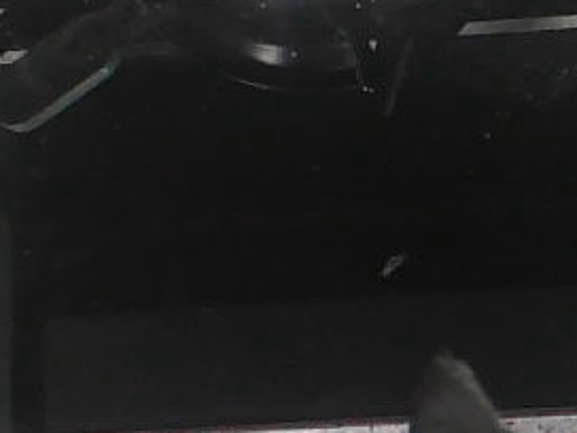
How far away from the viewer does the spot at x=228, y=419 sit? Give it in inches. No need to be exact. The depth is 11 in.
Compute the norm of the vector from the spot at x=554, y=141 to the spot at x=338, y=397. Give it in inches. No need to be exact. Roughly 4 in.
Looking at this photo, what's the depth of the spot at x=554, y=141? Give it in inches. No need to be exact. Somewhere near 13 in.
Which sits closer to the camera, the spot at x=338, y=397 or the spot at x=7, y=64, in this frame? The spot at x=338, y=397 is closest.
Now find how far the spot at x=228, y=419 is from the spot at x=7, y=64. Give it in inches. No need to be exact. About 6 in, straight-line.
